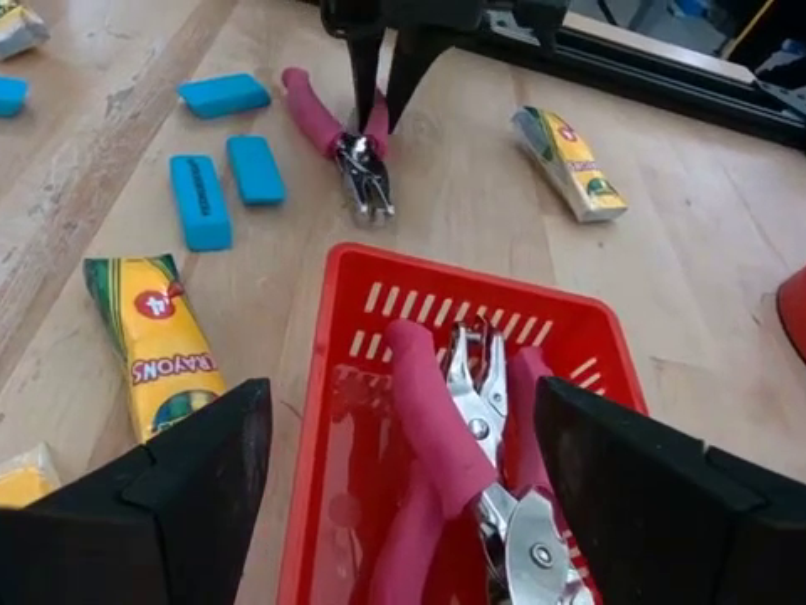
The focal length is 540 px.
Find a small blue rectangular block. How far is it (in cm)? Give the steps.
Position in the image: (192, 173)
Edge pixels: (179, 208), (223, 197)
Apparent size = sqrt((223 - 179)^2 + (208 - 197)^2) = 45 px
Physical size: about 2.2 cm
Distance = focal length * physical size / apparent size = 540 * 2.2 / 45 = 26.4 cm
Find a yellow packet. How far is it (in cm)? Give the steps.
Position in the image: (133, 284)
Edge pixels: (118, 349), (196, 323)
Apparent size = sqrt((196 - 118)^2 + (349 - 323)^2) = 82 px
Physical size: about 2.9 cm
Distance = focal length * physical size / apparent size = 540 * 2.9 / 82 = 19.1 cm
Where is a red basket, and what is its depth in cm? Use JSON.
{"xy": [383, 286], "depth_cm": 20.4}
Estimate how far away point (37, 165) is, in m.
0.264
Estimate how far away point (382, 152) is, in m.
0.315
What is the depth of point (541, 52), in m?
0.464
